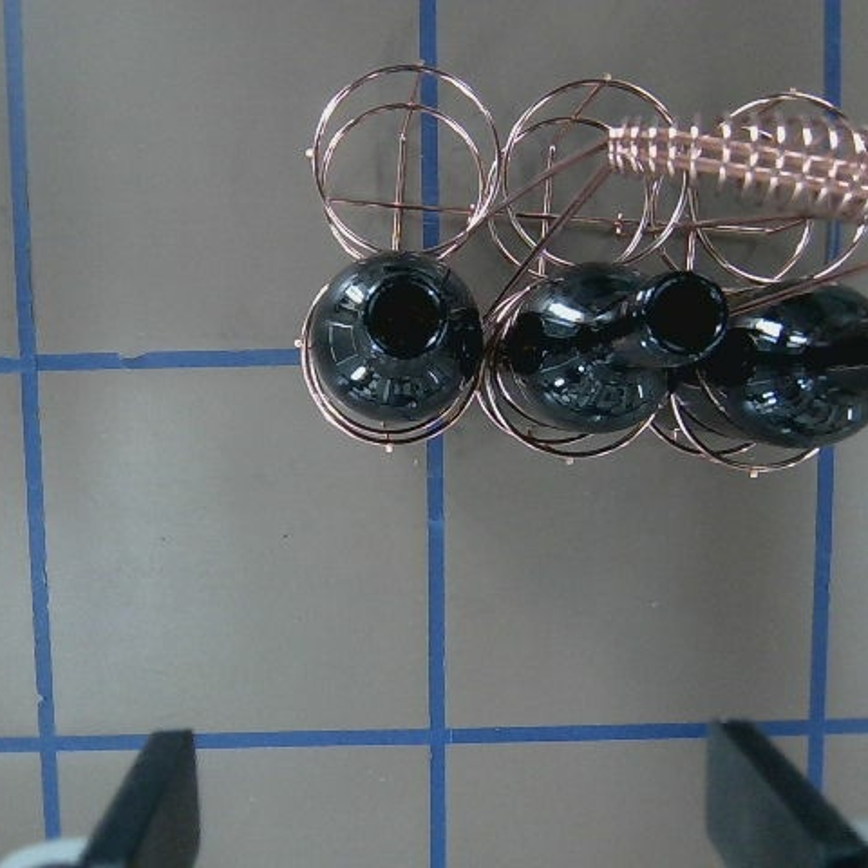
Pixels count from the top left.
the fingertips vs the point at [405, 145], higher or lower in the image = lower
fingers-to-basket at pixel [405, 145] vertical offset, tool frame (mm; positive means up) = +196
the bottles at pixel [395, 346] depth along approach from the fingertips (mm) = 96
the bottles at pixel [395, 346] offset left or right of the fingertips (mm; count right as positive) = -9
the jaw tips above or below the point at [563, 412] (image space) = below
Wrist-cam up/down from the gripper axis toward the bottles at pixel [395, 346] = up
